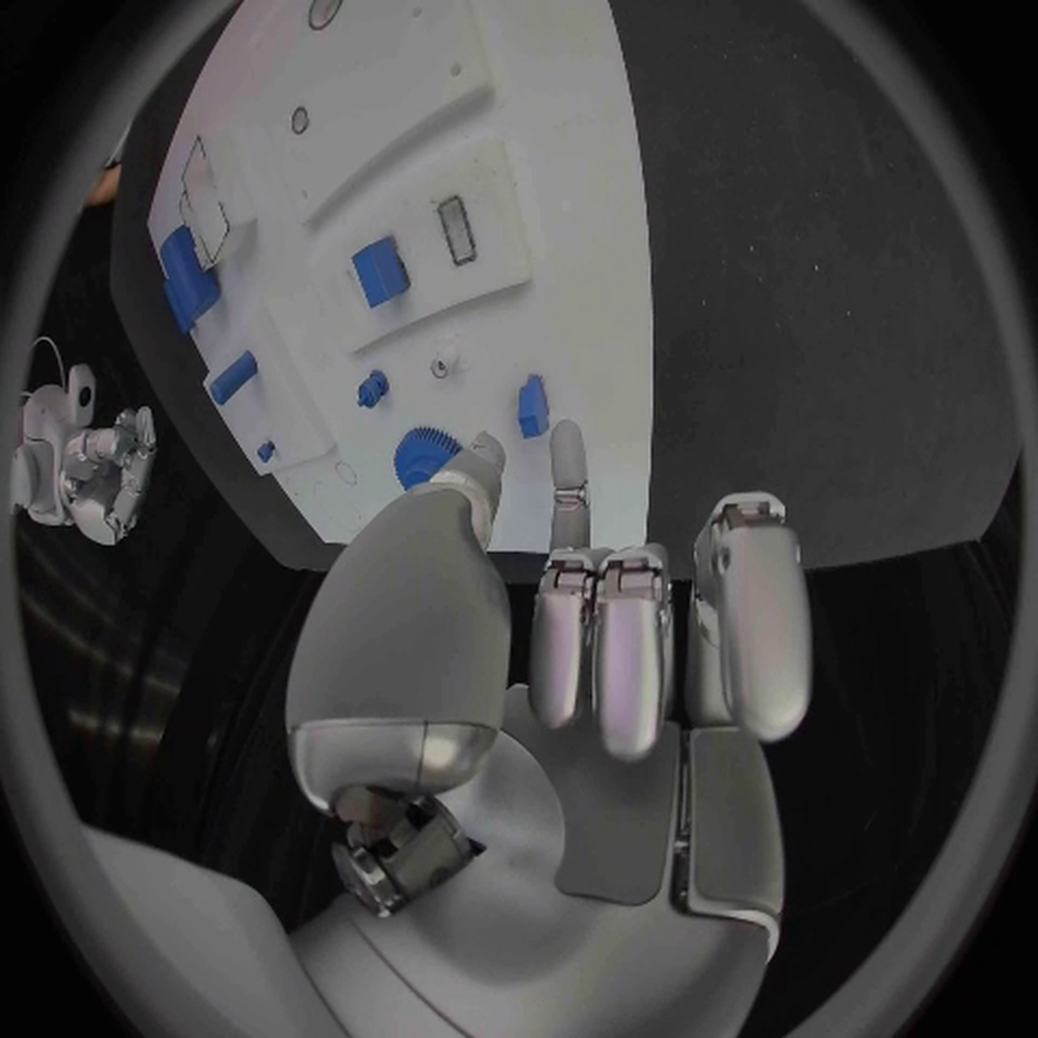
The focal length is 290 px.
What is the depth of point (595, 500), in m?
0.185
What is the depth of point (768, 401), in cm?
11.7
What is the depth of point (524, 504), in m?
0.201
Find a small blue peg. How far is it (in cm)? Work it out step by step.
Position in the image: (533, 403)
Edge pixels: (533, 375), (533, 437)
Span in the image = 437 − 375 = 62 px
True span ≈ 2.7 cm
Depth = focal length × true span / span in the image = 290 × 2.7 / 62 = 12.6 cm
